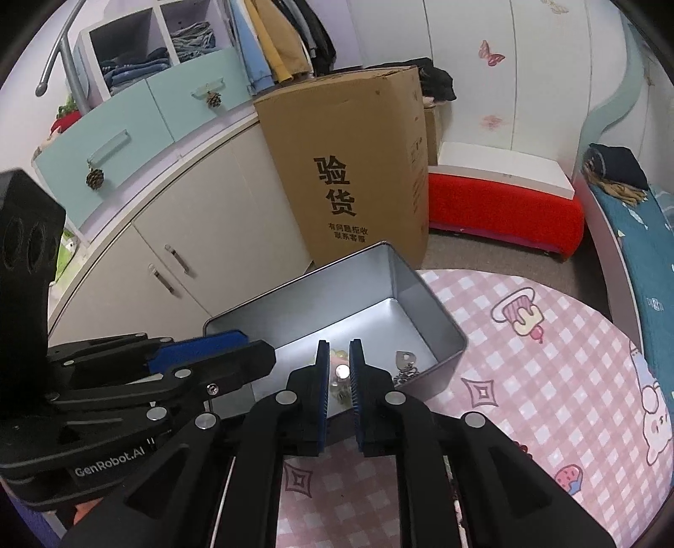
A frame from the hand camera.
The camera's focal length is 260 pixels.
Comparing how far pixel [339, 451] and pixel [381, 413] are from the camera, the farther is pixel [339, 451].
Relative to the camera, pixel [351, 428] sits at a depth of 141 mm.
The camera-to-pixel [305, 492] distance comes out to 138 mm.
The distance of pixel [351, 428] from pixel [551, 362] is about 164 mm.
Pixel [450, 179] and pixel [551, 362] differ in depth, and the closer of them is pixel [551, 362].
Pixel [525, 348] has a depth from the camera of 164 mm.
